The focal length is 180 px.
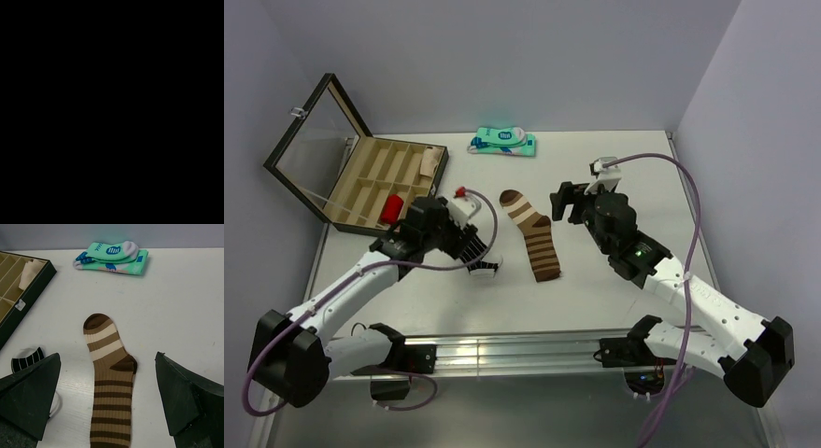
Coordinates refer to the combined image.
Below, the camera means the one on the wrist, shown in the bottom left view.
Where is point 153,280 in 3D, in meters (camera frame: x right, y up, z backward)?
(0.114, 0.152, -0.499)

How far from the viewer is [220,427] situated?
59 mm

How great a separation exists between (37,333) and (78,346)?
0.448 feet

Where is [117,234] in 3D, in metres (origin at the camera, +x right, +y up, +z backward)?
(0.018, 0.308, -0.549)

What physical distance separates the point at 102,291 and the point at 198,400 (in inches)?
18.83

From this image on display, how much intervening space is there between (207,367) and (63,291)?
43.6cm

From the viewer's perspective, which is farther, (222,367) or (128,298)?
(128,298)

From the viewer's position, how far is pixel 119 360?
406 millimetres

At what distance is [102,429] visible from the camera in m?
0.35

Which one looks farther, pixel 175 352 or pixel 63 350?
pixel 63 350

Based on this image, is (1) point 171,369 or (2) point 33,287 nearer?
(1) point 171,369

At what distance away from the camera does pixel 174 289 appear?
1.537ft

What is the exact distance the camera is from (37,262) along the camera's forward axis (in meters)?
0.56

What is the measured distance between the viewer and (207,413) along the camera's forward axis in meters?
0.07

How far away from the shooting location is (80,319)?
0.49m

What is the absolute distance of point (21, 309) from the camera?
1.716ft

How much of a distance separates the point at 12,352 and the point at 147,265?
0.45 metres
